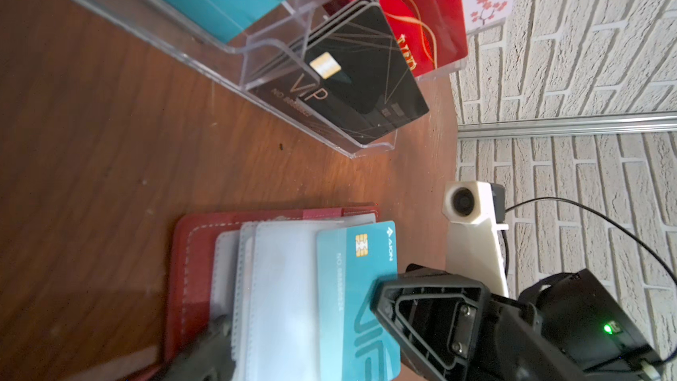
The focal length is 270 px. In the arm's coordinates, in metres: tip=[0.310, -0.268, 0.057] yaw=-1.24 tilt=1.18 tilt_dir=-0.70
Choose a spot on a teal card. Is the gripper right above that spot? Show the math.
Teal card: at (363, 276)
Where the gripper would land: (278, 306)
Gap right in the picture: about 0.048 m
Gap up in the picture: about -0.001 m
Picture right, in the arm's axes = (cos(yaw), sin(yaw)) = (cos(-1.24), sin(-1.24)) = (0.325, -0.946)
Picture up, in the arm's axes = (-sin(yaw), cos(yaw)) = (0.946, 0.325)
Move = gap right * picture right + gap up * picture up = 0.048 * (0.325, -0.946) + (-0.001) * (0.946, 0.325) = (0.015, -0.046) m
Goal = tip + move = (0.310, -0.268) + (0.015, -0.046) = (0.325, -0.314) m
Length of the move = sqrt(0.015^2 + (-0.046)^2) = 0.048 m
Lined up (within 0.02 m)? 0.048 >= 0.02, so no
